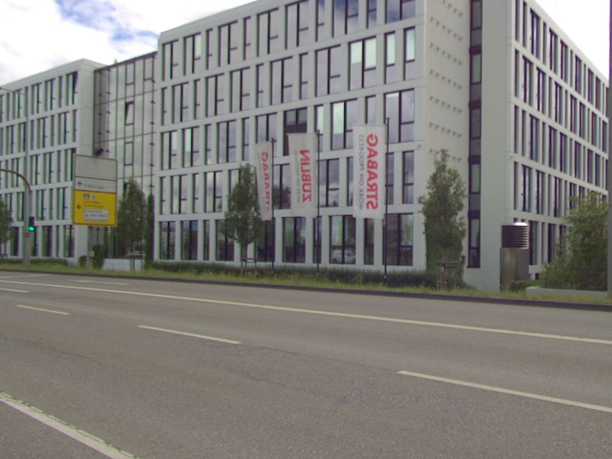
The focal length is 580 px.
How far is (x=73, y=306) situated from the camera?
15215 mm

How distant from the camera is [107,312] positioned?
13.4m

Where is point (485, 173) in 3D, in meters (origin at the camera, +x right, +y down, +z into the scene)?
(11.43, -3.48, 35.82)

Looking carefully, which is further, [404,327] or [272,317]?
[272,317]

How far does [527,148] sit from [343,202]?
42.1 ft

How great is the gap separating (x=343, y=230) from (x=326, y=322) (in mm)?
25741

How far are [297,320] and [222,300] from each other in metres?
4.93

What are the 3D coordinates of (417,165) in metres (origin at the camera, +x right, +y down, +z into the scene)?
(6.36, -3.52, 32.36)

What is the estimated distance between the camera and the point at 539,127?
39008 millimetres

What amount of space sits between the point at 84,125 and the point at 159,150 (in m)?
12.7

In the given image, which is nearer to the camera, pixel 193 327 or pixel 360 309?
pixel 193 327

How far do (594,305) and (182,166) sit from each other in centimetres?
3926

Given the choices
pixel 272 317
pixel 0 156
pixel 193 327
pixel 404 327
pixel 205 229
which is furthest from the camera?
pixel 0 156

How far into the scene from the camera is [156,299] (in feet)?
53.2

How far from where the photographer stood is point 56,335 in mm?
9960

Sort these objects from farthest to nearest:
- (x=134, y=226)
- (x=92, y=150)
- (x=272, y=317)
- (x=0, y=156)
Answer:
(x=0, y=156) > (x=92, y=150) > (x=134, y=226) > (x=272, y=317)

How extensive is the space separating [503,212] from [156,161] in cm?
2811

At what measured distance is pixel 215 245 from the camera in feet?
143

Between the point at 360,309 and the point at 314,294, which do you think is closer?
the point at 360,309

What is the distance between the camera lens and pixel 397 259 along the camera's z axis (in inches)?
1298

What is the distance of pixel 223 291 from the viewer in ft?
60.7

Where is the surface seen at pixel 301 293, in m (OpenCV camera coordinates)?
(-0.09, 1.79, 16.72)

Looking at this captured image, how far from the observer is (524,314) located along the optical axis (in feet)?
34.7
